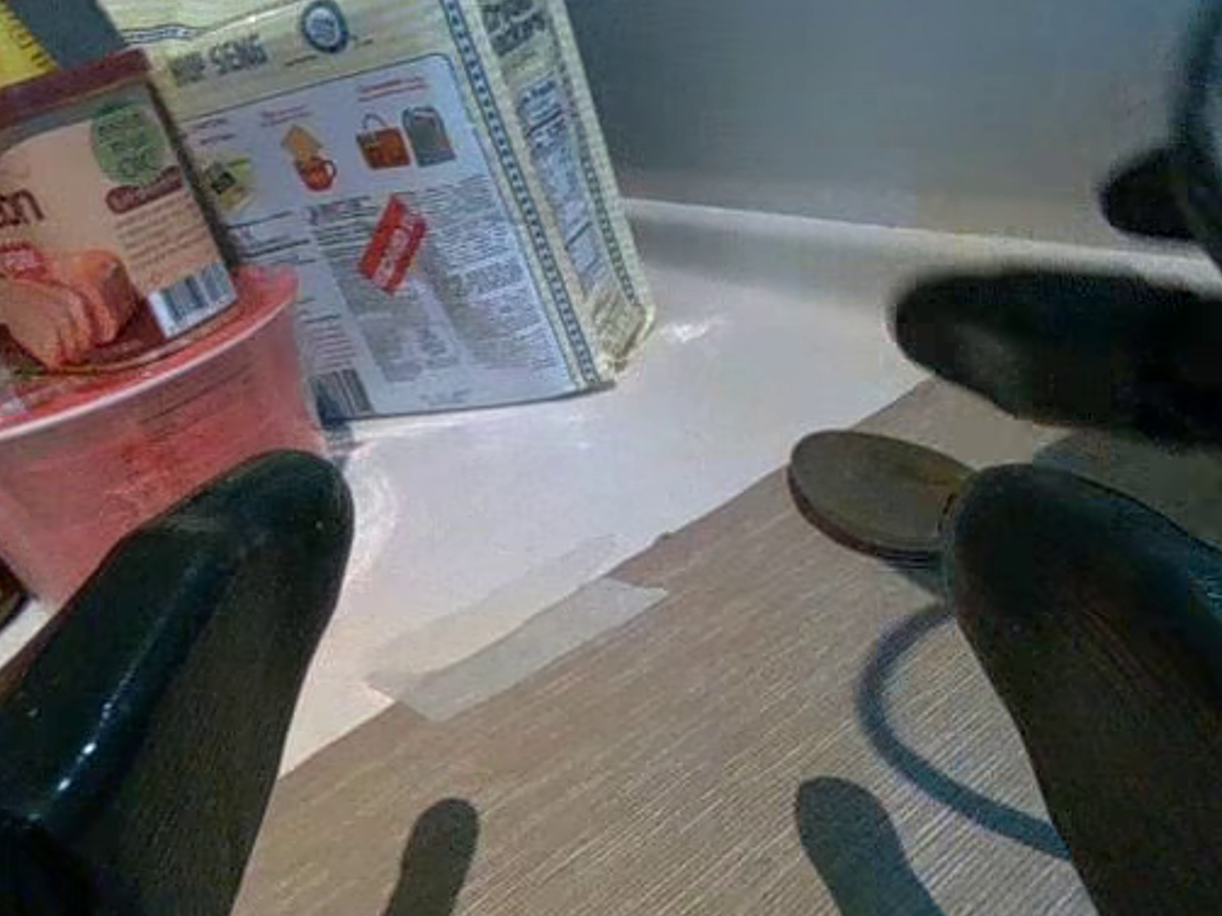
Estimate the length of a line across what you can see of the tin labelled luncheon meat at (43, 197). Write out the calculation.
Physical span ≈ 7.8 cm
Endpoints: (1, 90), (111, 368)
Span in the image = √((111 - 1)² + (368 - 90)²) = 299 px
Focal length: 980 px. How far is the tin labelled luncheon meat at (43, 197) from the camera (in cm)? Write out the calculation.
Depth = focal length · physical span / span in the image = 980 · 7.8 / 299 = 25.6 cm
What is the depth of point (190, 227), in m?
0.287
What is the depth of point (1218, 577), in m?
0.069
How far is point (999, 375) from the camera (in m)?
0.181
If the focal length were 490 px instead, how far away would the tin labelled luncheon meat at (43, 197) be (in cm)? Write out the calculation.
Depth = focal length · physical span / span in the image = 490 · 7.8 / 299 = 12.8 cm
